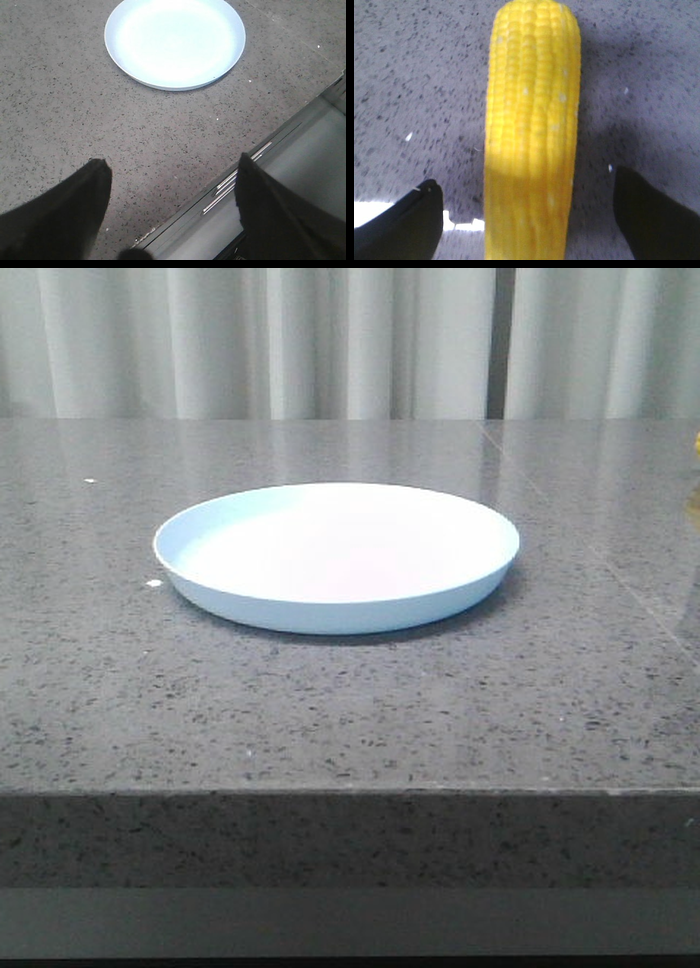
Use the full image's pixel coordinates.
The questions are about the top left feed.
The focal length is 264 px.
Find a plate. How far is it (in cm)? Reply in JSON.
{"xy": [174, 40], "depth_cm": 36.6}
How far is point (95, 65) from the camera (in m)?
0.345
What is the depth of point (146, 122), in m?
0.306
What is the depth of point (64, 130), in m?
0.299
